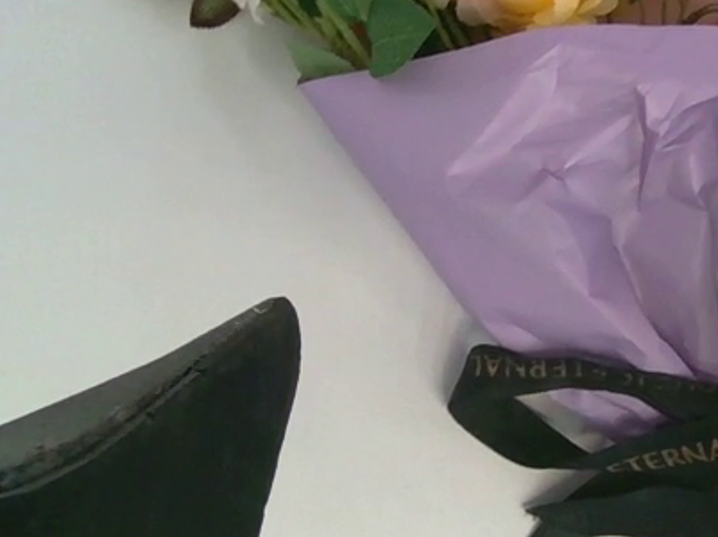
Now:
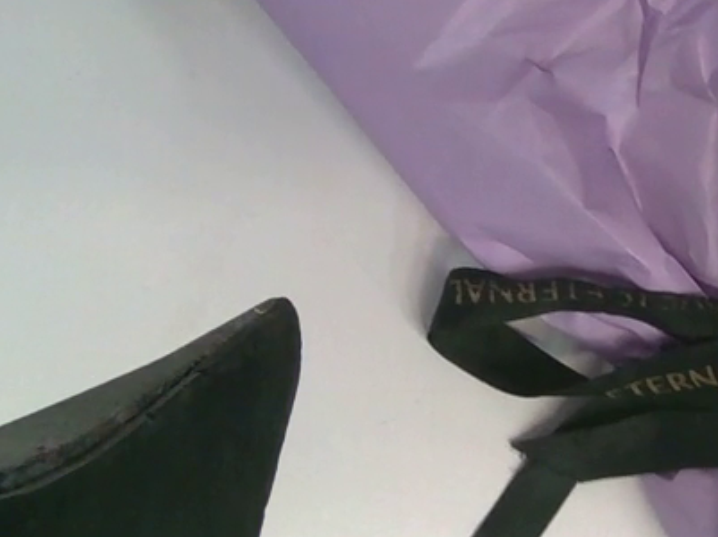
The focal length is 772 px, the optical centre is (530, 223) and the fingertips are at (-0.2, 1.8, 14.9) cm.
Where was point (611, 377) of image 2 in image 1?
[612, 452]
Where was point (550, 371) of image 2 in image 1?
[557, 445]
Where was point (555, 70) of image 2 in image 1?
[568, 179]
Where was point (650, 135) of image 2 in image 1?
[649, 236]
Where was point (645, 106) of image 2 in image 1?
[645, 212]
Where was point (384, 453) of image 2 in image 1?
[406, 514]
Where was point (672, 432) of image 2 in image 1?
[667, 505]
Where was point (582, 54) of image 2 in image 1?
[591, 166]
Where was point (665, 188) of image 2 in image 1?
[662, 284]
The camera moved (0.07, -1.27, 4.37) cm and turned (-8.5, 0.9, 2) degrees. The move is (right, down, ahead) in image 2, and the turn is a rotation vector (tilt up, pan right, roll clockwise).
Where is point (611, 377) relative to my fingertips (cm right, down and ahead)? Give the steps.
Match in image 1: (612, 452)
Lens distortion: small
Without the rotation = (612, 452) rotated by (8.5, -0.9, -2) degrees = (603, 329)
Parallax in y = 329 - 377 = -48 px
Pixels from centre = 329 - 223 = 106 px
Depth = (focal length · move down - pixels from centre · move ahead) / parallax = (772 · (-1.27) - 106 · 4.37) / (-48) = (-980.44 - 463.22) / (-48) = -1443.66 / (-48) = 30.1 cm
Right of the camera = (x - centre x) · depth / focal length = (611 - 530) · 30.1 / 772 = 3.2 cm
Down from the camera = (y - centre y) · depth / focal length = (377 - 223) · 30.1 / 772 = 6.0 cm
Offset = (right, down, depth) - fingertips = (3.2, 6.0, 30.1) - (-0.2, 1.8, 14.9) = (3.4, 4.2, 15.2) cm
Between the fingers? no
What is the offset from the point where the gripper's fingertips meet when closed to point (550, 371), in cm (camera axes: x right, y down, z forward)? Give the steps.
Match in image 1: (557, 445)
Lens distortion: small
Without the rotation = (557, 445) rotated by (8.5, -0.9, -2) degrees = (550, 324)
Parallax in y = 324 - 371 = -47 px
Pixels from centre = 324 - 223 = 101 px
Depth = (focal length · move down - pixels from centre · move ahead) / parallax = (772 · (-1.27) - 101 · 4.37) / (-47) = (-980.44 - 441.37) / (-47) = -1421.81 / (-47) = 30.3 cm
Right of the camera = (x - centre x) · depth / focal length = (550 - 530) · 30.3 / 772 = 0.8 cm
Down from the camera = (y - centre y) · depth / focal length = (371 - 223) · 30.3 / 772 = 5.8 cm
Offset = (right, down, depth) - fingertips = (0.8, 5.8, 30.3) - (-0.2, 1.8, 14.9) = (1.0, 4.0, 15.4) cm
Between the fingers? no
